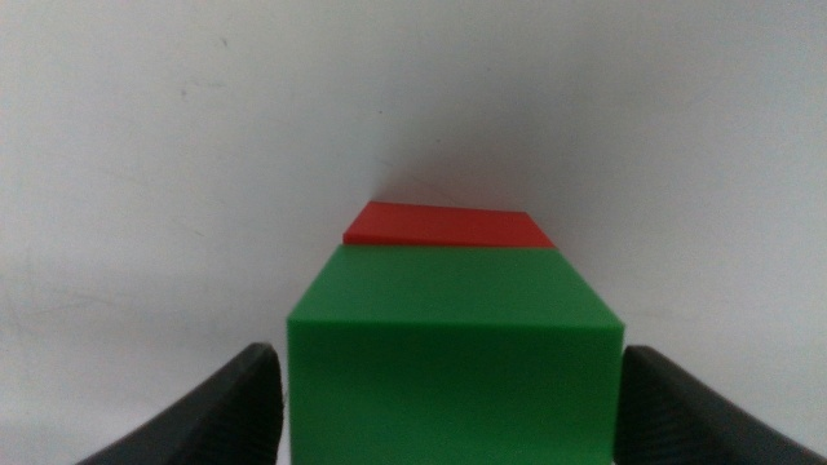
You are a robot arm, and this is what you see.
Tell me how much farther the gripper must advance to line up with the red cube located at (446, 225).
5.4 cm.
Work out how far left or right the red cube located at (446, 225) is from the claw.
0.2 cm to the right.
State the up/down offset of the green cube located at (451, 349) from the gripper's pointing line in the gripper's frame.
1.6 cm up.
